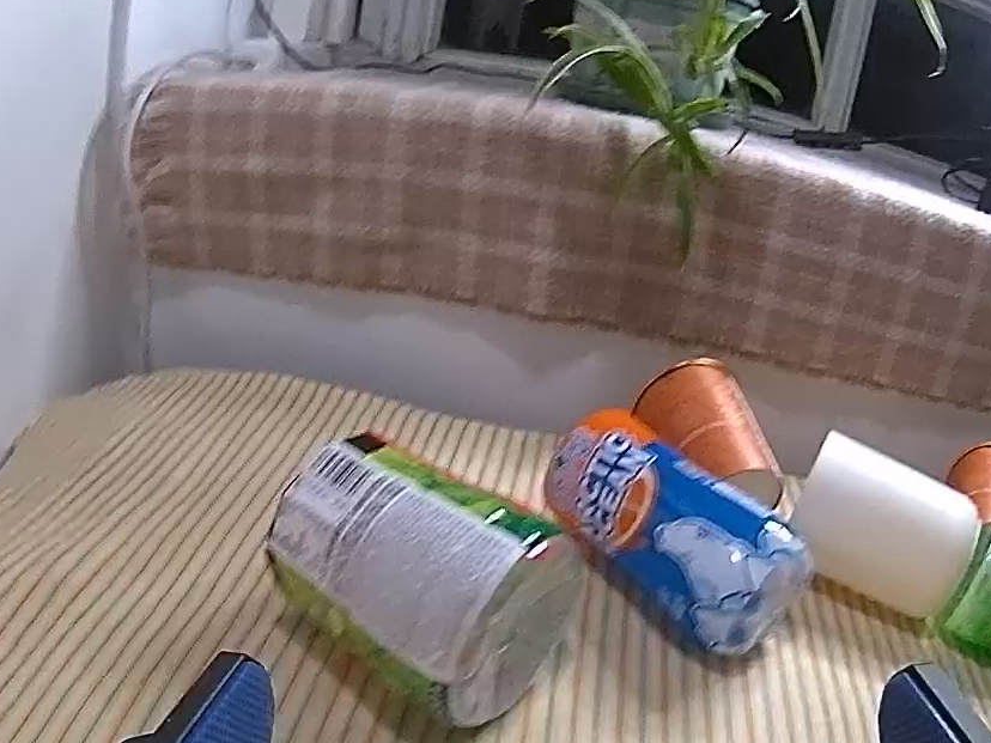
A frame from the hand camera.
A sideways reach starts at the blue can seen at [709, 555] and ends at the green-labelled can seen at [456, 588]. Which image direction is that, right or left?
left

Which side of the blue can seen at [709, 555] do I nudge, right or left, so it ends up closer to the middle of the image?
right

